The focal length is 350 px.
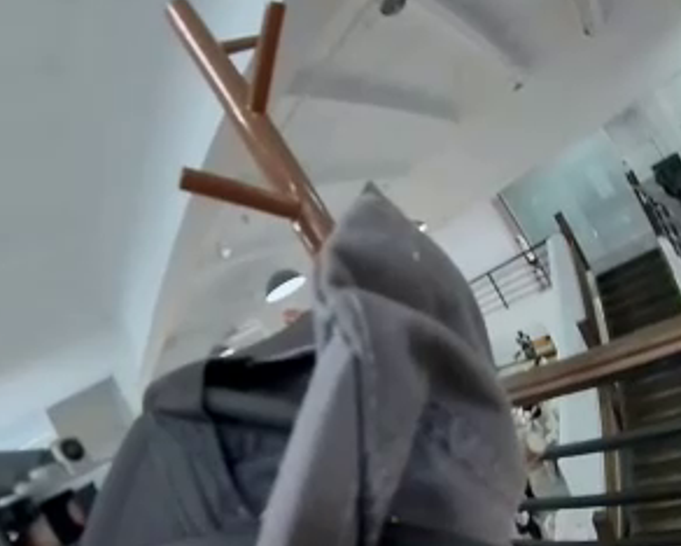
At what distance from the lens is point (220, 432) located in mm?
116

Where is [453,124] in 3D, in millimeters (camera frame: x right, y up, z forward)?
(1768, 2390, 5446)

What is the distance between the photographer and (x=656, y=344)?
53.4 cm

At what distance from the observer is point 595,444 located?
658mm

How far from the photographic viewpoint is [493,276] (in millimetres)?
6422

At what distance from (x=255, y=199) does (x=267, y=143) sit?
6.6 centimetres

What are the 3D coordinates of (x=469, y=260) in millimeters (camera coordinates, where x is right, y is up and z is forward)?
(2510, 297, 6708)

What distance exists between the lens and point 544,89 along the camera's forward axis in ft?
15.713

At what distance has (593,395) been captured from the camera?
327.1 centimetres

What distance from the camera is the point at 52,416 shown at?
3016mm

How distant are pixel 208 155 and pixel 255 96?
3.630ft

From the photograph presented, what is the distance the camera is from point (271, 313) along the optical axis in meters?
6.811

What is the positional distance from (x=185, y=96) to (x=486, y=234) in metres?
6.211

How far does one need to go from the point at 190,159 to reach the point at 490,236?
617.8 cm

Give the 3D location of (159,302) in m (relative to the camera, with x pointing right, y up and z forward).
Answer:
(-1.214, -0.164, 2.216)

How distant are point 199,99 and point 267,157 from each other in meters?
1.202

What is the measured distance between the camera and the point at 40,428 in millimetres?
3014
